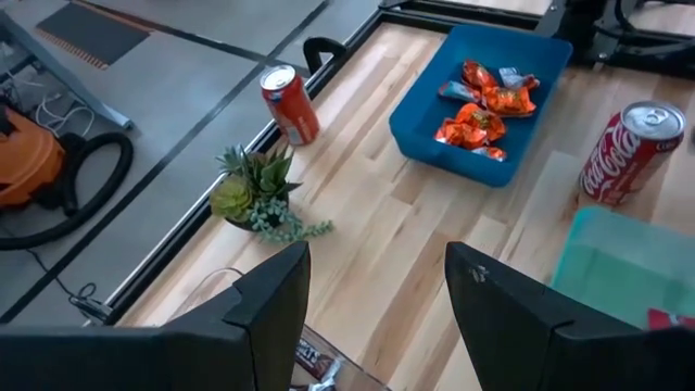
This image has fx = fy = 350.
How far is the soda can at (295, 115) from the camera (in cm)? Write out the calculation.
True span: about 13.0 cm
Edge pixels: (272, 69), (309, 143)
Span in the image = sqrt((309 - 272)^2 + (143 - 69)^2) = 83 px
Depth = focal length * true span / span in the image = 350 * 13.0 / 83 = 54.8 cm
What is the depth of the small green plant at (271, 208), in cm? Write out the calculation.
True span: about 12.0 cm
Edge pixels: (271, 153), (271, 240)
Span in the image = 240 - 153 = 87 px
Depth = focal length * true span / span in the image = 350 * 12.0 / 87 = 48.3 cm
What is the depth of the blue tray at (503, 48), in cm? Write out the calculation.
True span: about 19.2 cm
Edge pixels: (425, 70), (537, 122)
Span in the image = sqrt((537 - 425)^2 + (122 - 70)^2) = 123 px
Depth = focal length * true span / span in the image = 350 * 19.2 / 123 = 54.6 cm
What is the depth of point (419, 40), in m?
0.700
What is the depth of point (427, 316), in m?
0.419
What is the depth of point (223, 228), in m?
0.548
